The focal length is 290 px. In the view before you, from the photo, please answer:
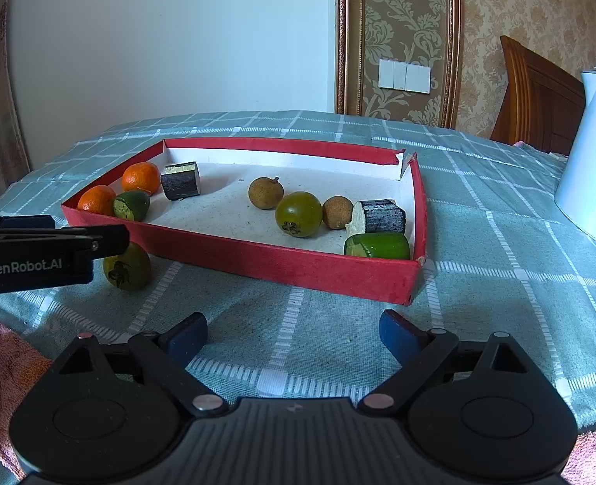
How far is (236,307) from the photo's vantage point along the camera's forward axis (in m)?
0.168

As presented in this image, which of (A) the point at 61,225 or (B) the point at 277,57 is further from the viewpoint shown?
(B) the point at 277,57

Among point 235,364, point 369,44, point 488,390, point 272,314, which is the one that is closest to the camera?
point 488,390

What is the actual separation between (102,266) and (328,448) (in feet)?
0.733

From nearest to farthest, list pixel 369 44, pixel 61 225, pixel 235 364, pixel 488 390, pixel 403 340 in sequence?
pixel 488 390 → pixel 403 340 → pixel 235 364 → pixel 61 225 → pixel 369 44

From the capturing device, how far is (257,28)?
27.20 inches

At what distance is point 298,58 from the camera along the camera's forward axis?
29.87 inches

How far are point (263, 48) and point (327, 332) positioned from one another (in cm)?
86.7

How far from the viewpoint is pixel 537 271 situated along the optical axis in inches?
7.39

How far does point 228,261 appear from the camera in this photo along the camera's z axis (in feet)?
0.590

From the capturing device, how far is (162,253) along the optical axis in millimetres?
197

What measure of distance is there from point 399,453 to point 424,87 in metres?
0.953

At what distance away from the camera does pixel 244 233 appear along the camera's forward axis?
0.228 metres

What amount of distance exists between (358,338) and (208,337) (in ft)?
0.269

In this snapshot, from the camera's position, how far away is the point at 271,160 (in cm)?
32.9

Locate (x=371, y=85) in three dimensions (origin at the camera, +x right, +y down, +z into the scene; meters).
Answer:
(0.215, -0.458, 0.742)

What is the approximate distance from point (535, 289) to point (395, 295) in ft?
0.433

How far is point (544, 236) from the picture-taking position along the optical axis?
0.229 metres

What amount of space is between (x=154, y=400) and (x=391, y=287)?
0.453 ft

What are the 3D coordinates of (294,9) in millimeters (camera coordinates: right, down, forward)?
(-8, -695, 664)

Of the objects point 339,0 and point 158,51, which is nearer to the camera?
point 339,0

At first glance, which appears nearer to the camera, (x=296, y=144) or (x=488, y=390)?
(x=488, y=390)

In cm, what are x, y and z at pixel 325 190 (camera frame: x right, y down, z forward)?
(2.7, -5.1, 28.2)
